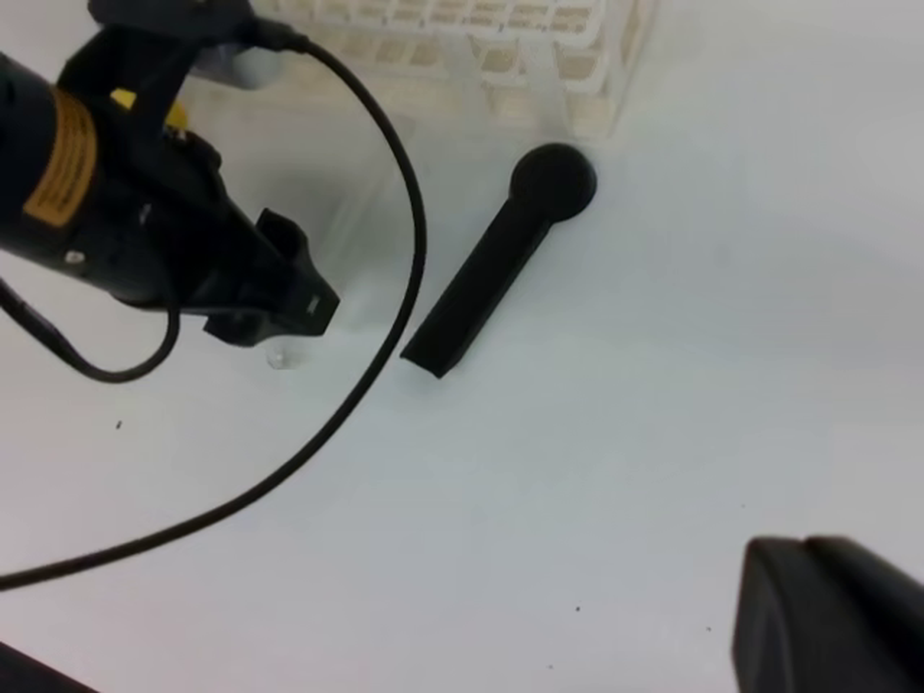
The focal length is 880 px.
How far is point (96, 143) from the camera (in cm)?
29.2
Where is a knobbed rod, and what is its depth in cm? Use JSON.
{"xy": [498, 260], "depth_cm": 42.6}
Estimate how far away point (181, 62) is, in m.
0.309
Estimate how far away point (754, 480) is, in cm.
37.4
